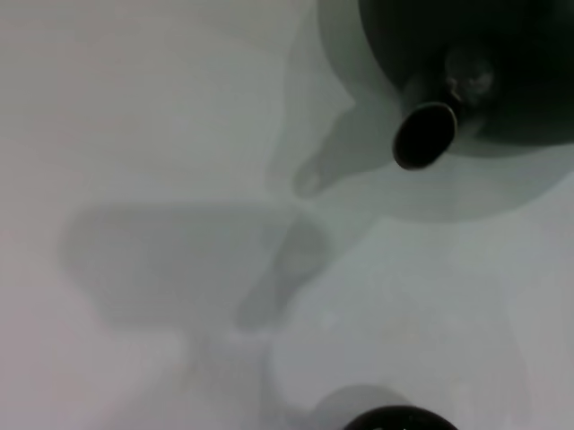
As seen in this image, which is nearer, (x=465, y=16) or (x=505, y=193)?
(x=465, y=16)

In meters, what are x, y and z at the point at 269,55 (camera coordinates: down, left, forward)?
(-0.072, 0.005, 0.245)

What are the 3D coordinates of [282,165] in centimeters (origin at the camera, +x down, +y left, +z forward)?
(-2.2, -0.1, 23.0)

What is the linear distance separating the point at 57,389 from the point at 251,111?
0.444 ft

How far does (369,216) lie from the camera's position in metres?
0.22

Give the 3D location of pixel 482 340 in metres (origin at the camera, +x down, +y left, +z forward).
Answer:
(0.047, -0.077, 0.210)

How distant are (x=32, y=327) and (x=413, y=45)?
17.4cm

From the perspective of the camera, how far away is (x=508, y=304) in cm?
21.4

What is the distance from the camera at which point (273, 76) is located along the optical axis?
24.2 centimetres

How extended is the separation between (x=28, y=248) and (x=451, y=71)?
0.569ft

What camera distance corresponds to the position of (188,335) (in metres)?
0.21

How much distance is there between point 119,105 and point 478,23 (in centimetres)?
15.2

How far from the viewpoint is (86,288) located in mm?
218

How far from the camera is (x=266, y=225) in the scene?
224 millimetres

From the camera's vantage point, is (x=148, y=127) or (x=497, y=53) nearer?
(x=497, y=53)

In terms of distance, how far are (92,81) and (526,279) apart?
20.0 centimetres

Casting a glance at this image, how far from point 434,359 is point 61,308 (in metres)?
0.15

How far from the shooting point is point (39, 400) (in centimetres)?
20.7

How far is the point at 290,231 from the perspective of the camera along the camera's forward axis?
223mm

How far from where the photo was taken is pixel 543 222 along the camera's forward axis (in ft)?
0.73
